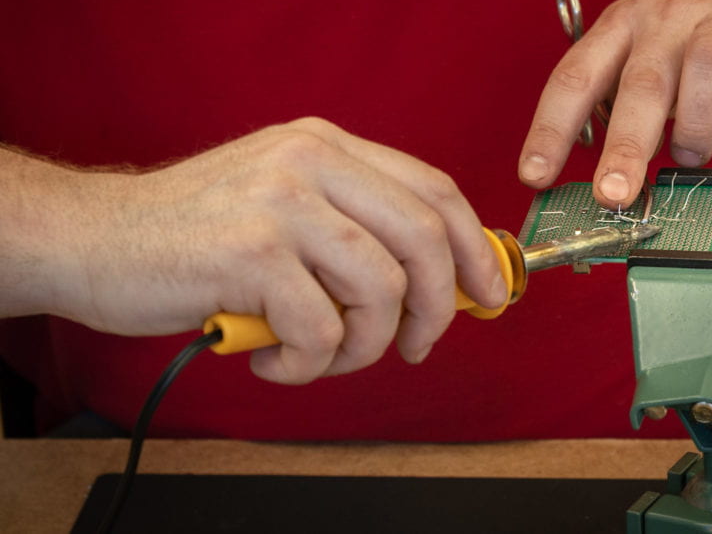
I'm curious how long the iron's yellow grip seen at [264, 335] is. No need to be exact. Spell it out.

eleven centimetres

